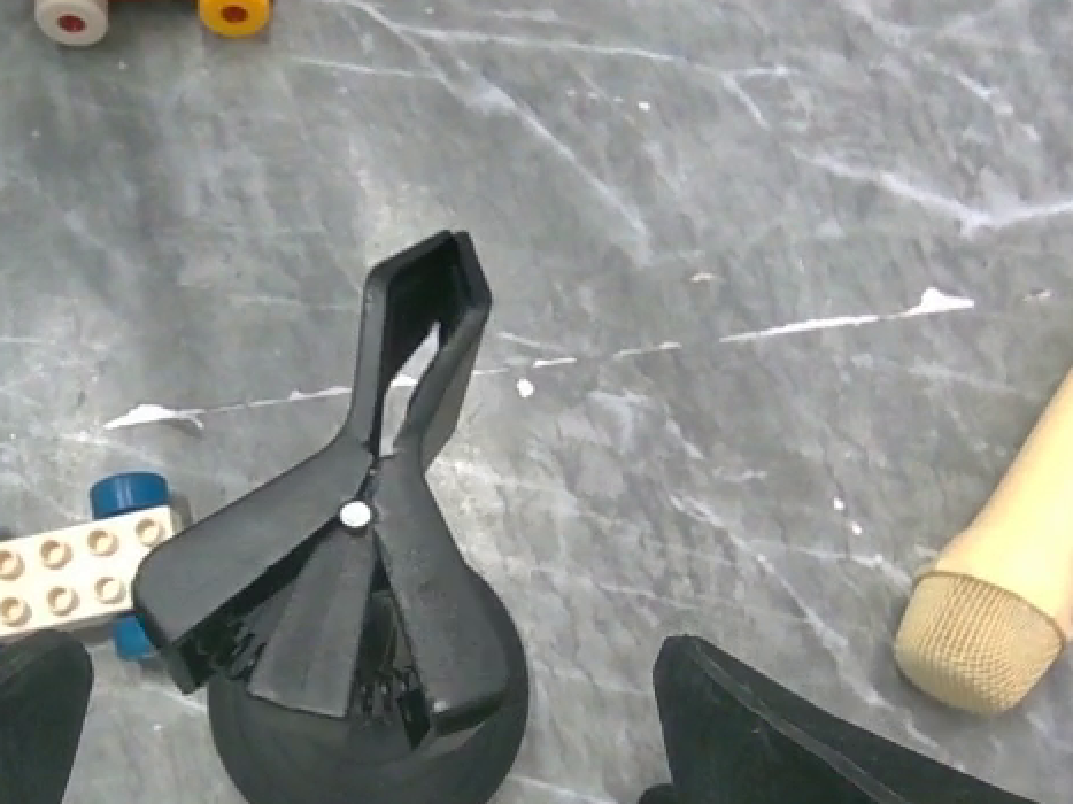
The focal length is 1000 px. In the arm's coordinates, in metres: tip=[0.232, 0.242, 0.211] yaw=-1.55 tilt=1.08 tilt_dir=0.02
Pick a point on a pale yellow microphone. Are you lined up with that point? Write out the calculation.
Pale yellow microphone: pixel (996, 598)
Where the gripper would land if it went straight down: (363, 656)
Gap right in the image ≈ 0.191 m
Gap up in the image ≈ 0.032 m
Image right, in the arm's axes = (cos(yaw), sin(yaw)) = (cos(-1.55), sin(-1.55)) = (0.021, -1.000)
Image up, in the arm's axes = (-sin(yaw), cos(yaw)) = (1.000, 0.021)
Move = gap right * image right + gap up * image up = 0.191 * (0.021, -1.000) + 0.032 * (1.000, 0.021) = (0.036, -0.190) m
Goal = tip + move = (0.232, 0.242) + (0.036, -0.190) = (0.268, 0.052) m
Length of the move = sqrt(0.036^2 + (-0.190)^2) = 0.193 m
Lined up (within 0.02 m)? 0.193 >= 0.02, so no
